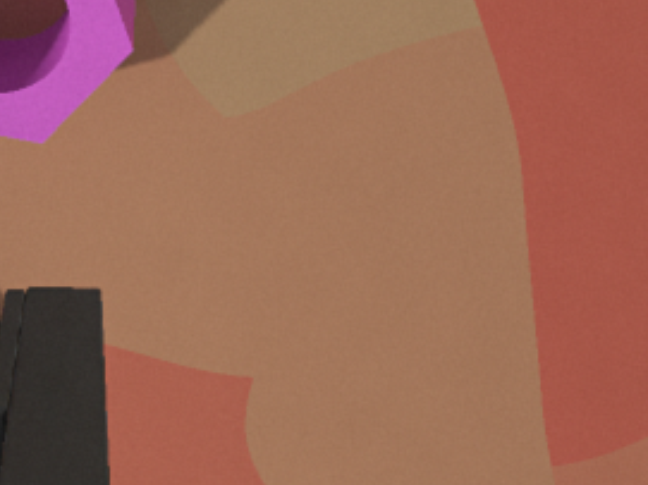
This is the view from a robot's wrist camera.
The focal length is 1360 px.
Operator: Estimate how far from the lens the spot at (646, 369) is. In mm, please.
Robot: 235mm.
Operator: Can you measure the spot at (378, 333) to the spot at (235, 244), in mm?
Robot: 29mm.
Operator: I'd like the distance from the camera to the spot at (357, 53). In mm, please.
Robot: 198mm.
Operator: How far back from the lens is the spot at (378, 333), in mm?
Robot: 225mm.
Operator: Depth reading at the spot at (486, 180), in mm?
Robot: 211mm.
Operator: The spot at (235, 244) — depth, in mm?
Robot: 213mm.
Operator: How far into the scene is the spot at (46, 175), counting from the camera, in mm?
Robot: 203mm.
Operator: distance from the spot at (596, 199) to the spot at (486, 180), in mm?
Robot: 18mm.
